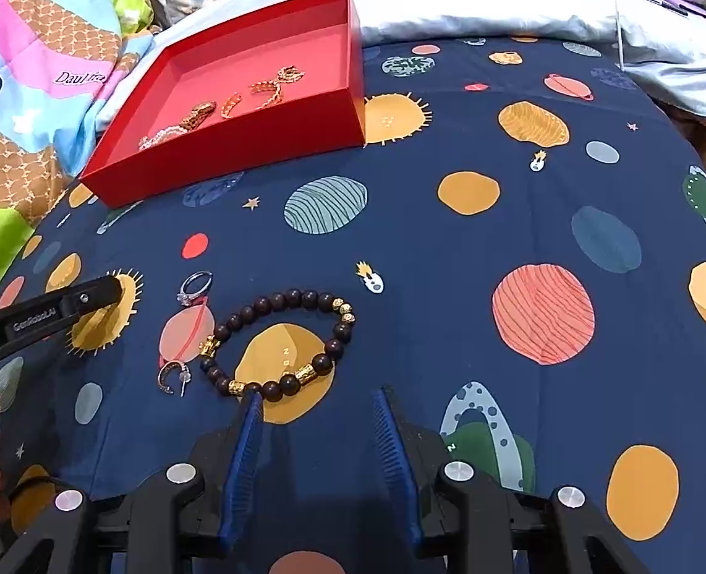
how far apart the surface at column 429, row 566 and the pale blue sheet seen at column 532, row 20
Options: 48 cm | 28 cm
48 cm
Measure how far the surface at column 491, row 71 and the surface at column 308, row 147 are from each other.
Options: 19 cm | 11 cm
19 cm
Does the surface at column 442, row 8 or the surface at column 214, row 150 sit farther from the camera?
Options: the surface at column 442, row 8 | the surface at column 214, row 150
the surface at column 442, row 8
